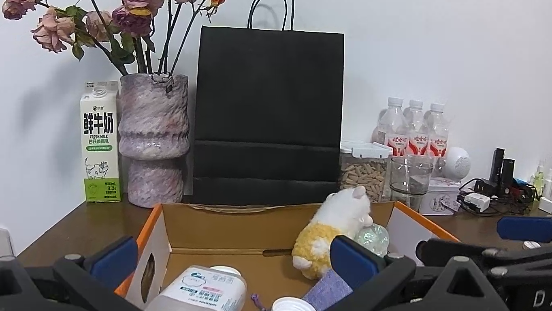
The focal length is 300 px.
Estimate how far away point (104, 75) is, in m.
0.598
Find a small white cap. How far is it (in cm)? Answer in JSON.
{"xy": [288, 308], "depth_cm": 24.2}
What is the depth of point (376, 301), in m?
0.068
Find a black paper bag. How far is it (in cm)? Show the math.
Position in the image: (269, 90)
Endpoints: (195, 114), (341, 121)
Size in pixels = √((341 - 195)² + (121 - 114)²) = 146 px
Physical size ≈ 24.9 cm
Distance = focal length · physical size / size in pixels = 300 · 24.9 / 146 = 51.2 cm
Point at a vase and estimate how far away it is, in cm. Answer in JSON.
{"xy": [155, 123], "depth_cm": 49.2}
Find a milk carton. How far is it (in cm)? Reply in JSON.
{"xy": [99, 114], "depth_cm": 51.7}
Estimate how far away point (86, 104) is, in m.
0.508
